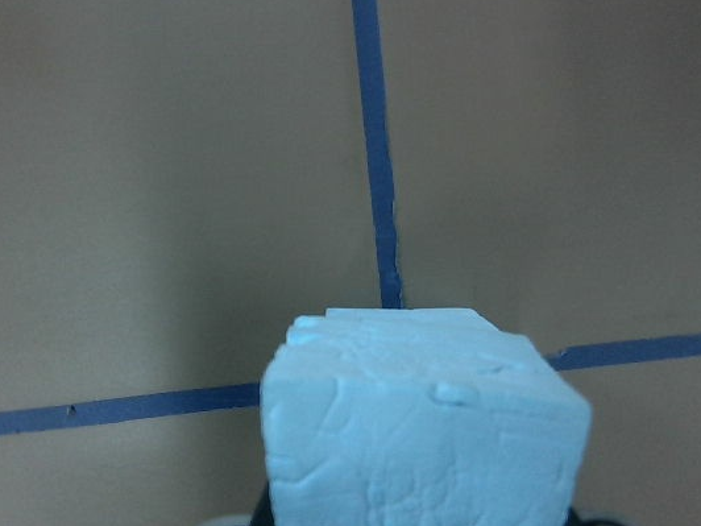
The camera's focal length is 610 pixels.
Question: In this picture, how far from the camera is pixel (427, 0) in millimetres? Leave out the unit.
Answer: 244

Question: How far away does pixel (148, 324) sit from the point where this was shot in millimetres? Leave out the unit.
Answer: 256

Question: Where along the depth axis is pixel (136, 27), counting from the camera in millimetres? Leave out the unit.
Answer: 244

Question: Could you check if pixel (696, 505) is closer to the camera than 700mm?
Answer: Yes.

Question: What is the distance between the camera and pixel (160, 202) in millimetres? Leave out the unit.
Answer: 251

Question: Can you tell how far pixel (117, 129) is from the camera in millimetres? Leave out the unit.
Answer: 248

